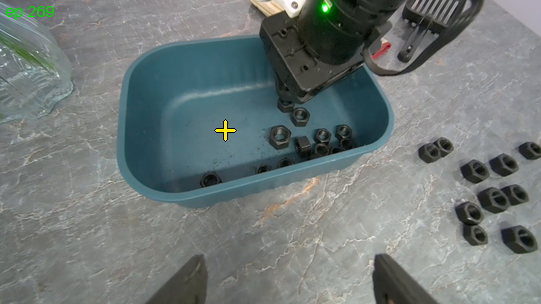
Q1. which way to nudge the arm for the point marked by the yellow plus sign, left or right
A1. Left.

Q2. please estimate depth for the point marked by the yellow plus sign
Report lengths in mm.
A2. 252 mm.

